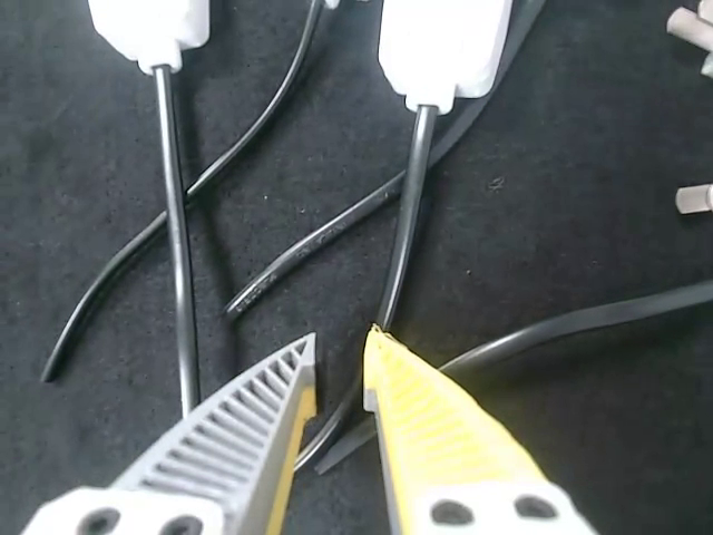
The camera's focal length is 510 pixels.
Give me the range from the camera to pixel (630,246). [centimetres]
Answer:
About 13.2 cm from the camera.
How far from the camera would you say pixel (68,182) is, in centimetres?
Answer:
Maybe 15.5 cm.
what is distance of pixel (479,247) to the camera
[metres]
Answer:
0.137 m.
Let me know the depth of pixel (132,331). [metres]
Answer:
About 0.148 m from the camera.
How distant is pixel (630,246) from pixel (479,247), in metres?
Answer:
I get 0.038 m.
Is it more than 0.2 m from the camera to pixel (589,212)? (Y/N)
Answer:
N
